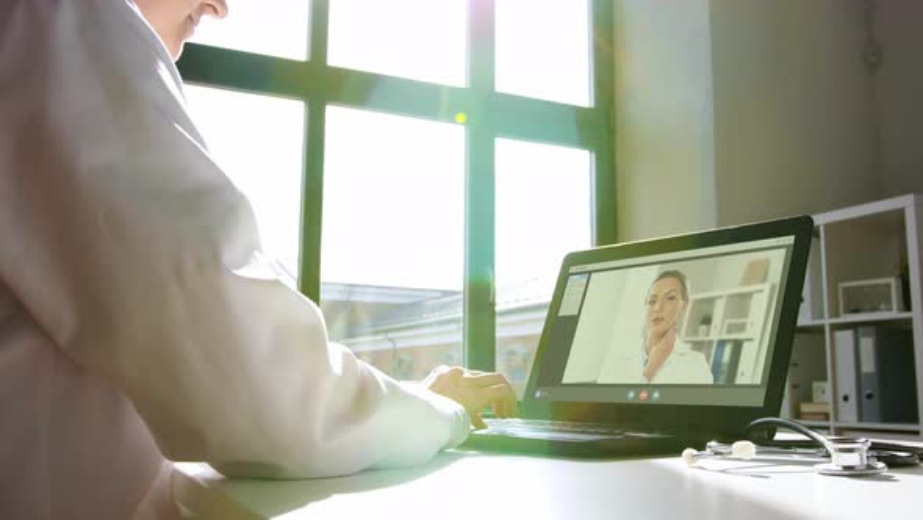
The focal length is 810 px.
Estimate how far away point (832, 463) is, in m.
0.756
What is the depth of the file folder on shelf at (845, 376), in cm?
272.1
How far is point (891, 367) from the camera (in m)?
2.652
